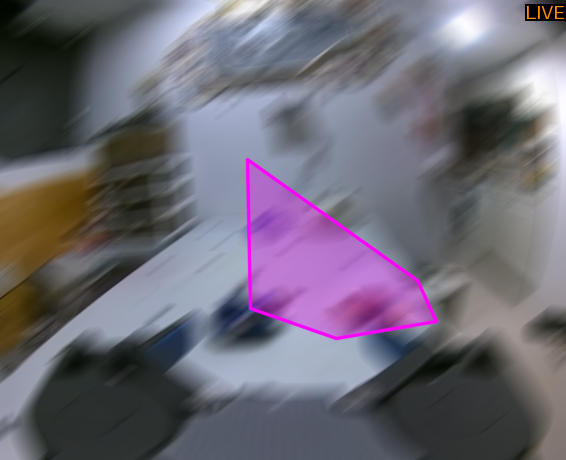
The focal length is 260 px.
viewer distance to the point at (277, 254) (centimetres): 70.9
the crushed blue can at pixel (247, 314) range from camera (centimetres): 36.6
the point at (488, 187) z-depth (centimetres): 184.0
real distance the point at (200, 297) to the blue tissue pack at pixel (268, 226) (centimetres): 37.5
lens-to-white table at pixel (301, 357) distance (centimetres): 33.8
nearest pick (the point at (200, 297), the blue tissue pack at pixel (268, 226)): point at (200, 297)
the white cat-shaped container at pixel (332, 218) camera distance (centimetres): 81.0
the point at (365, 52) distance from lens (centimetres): 74.7
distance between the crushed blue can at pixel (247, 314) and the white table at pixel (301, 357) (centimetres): 9.6
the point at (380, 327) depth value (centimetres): 12.3
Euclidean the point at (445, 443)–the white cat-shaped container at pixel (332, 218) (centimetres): 79.9
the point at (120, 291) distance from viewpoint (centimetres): 55.1
